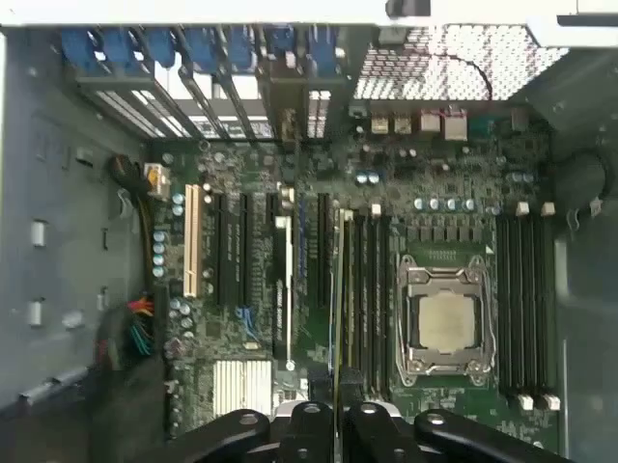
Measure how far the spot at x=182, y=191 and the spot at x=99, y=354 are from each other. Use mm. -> 134 mm
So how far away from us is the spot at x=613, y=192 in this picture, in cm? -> 25.0 cm
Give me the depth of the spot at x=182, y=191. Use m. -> 0.306 m
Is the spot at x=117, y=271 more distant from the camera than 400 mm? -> No
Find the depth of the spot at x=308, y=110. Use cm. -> 24.0 cm
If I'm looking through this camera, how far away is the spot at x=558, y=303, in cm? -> 30.1 cm
